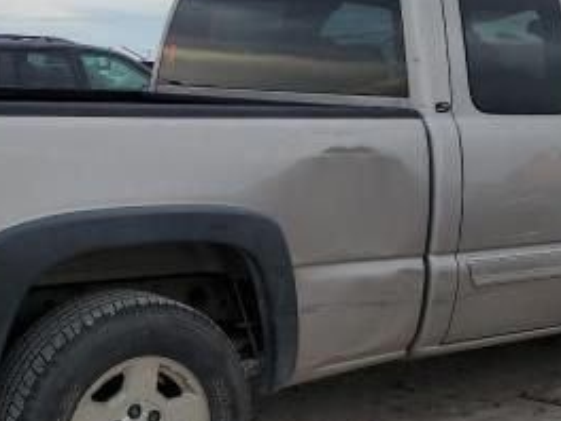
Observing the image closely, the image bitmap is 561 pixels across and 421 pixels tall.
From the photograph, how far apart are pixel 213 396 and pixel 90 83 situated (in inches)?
256

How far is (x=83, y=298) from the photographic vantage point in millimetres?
3048

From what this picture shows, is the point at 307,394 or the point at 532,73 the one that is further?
the point at 307,394

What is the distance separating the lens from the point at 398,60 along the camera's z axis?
381cm

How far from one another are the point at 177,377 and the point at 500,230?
4.55 ft

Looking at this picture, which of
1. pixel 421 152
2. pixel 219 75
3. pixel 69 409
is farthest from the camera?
pixel 219 75

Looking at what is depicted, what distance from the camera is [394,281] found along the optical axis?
360 centimetres

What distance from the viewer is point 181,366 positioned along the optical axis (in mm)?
3124

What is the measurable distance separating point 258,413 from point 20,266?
6.60 ft

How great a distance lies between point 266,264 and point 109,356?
580 millimetres

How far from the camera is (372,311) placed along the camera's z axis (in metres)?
3.57

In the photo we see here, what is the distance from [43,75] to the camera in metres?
9.15

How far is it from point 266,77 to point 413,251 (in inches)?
42.2

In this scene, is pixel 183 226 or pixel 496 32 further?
pixel 496 32

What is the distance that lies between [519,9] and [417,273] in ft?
3.86

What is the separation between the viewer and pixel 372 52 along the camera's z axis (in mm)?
3923

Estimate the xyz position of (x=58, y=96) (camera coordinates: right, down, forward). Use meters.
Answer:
(-0.91, -0.46, 4.35)

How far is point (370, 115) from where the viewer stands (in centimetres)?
351

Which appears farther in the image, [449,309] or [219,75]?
[219,75]

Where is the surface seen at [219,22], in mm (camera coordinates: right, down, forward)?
(-257, -792, 4554)

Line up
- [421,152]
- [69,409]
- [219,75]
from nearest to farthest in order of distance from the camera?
1. [69,409]
2. [421,152]
3. [219,75]

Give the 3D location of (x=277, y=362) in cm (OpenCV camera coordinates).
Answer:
(-1, 49, 340)

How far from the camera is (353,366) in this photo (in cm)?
366
